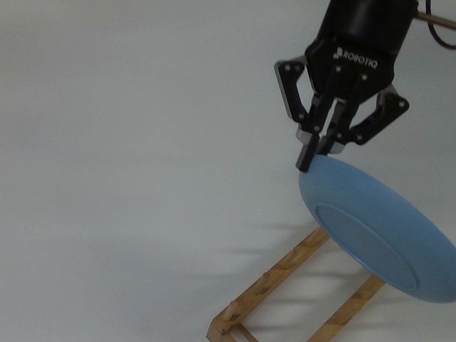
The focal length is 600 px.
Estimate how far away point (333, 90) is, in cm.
54.5
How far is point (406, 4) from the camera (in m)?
0.512
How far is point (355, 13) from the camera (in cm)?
51.5
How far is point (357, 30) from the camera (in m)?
0.515
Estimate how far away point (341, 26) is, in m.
0.522
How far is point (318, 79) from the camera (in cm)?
54.9
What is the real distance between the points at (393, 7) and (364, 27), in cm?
2.9
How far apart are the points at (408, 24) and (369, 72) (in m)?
0.052
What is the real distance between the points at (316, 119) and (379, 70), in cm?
7.1
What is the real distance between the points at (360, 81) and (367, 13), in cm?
6.1
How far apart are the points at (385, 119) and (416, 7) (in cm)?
10.1
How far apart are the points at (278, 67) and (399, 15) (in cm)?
11.2
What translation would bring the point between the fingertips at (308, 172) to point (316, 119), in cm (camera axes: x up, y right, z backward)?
4.9, 0.3, 2.4
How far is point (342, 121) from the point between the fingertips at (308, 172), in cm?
5.9
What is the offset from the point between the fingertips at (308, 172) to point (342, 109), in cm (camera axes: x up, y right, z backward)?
5.8, 2.6, 2.5
